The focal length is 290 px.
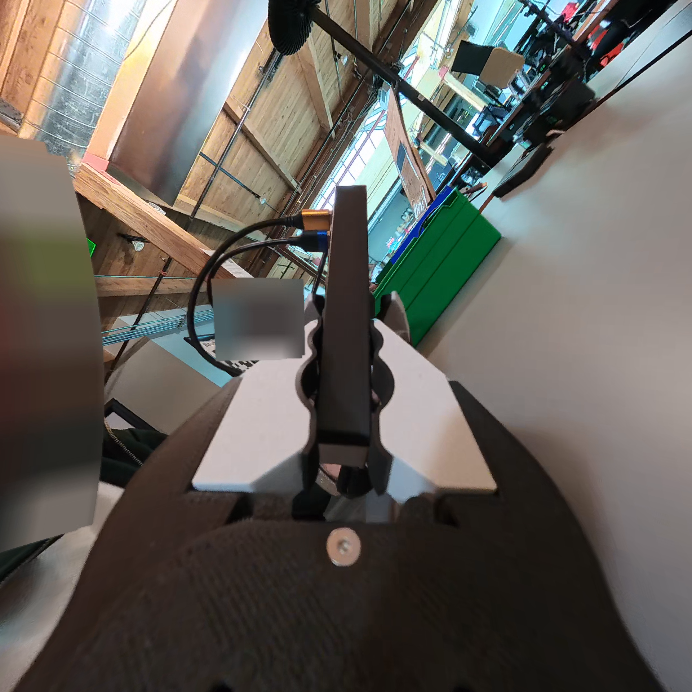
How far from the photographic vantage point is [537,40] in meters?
3.501

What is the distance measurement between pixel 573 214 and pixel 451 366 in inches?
7.56

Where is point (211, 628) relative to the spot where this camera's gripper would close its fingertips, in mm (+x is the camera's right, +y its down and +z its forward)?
(-19, 54, -111)

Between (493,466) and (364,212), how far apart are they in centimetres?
15.1

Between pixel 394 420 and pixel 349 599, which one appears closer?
pixel 349 599

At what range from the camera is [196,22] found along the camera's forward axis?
1906 mm

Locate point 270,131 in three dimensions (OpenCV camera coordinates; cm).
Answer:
(-117.1, -335.1, 452.6)

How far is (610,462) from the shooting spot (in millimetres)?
121

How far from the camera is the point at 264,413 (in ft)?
0.265

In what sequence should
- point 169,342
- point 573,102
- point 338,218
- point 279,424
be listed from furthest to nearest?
point 169,342, point 573,102, point 338,218, point 279,424

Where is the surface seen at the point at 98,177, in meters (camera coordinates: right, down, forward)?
(-1.653, -1.127, 1.942)

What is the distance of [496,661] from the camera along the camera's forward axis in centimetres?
3.9

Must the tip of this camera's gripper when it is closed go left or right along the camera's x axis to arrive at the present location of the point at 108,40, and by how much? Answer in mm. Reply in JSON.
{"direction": "left", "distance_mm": 1233}

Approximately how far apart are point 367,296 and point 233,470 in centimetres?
9.3

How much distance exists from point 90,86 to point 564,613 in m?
2.526

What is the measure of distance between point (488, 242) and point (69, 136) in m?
2.352

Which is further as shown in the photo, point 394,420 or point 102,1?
point 102,1

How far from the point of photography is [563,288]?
225 millimetres

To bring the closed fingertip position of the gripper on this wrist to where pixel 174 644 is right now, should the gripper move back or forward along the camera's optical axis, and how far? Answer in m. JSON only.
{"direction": "back", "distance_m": 0.113}

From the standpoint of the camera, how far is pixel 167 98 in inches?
79.09

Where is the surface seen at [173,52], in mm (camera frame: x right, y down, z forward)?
(-1160, -1967, 1948)

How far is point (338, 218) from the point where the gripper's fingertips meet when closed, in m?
0.062

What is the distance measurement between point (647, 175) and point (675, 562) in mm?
273

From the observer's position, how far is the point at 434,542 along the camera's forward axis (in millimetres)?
50

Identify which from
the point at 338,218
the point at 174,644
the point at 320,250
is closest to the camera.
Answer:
the point at 174,644

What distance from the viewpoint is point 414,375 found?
0.095m
